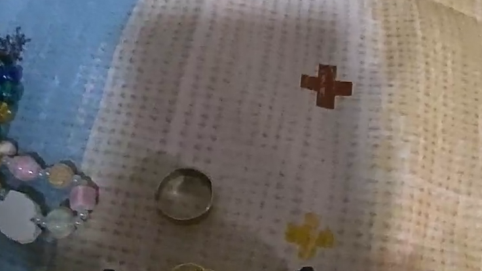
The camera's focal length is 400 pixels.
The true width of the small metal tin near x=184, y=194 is 2 centimetres.
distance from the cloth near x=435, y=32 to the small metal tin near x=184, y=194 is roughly 13 centimetres
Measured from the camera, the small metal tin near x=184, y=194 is 14 centimetres away.
